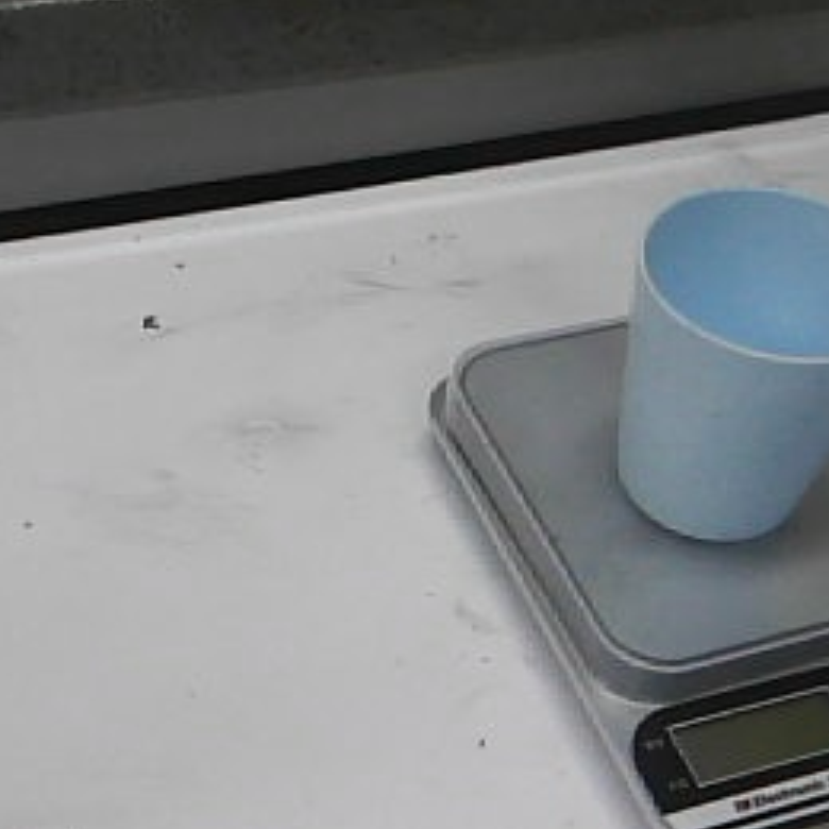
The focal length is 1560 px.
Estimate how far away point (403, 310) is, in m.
0.592
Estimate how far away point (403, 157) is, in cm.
64.9
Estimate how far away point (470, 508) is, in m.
0.525
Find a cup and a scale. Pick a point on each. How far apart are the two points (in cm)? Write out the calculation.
Cup: at (773, 304), depth ~ 45.8 cm
Scale: at (824, 690), depth ~ 45.7 cm
Difference across the image ~ 11.4 cm
Depth difference = 45.8 - 45.7 = 0.1 cm
Distance = sqrt(difference across the image**2 + depth difference**2) = sqrt(11.4**2 + 0.1**2) = 11.4 cm
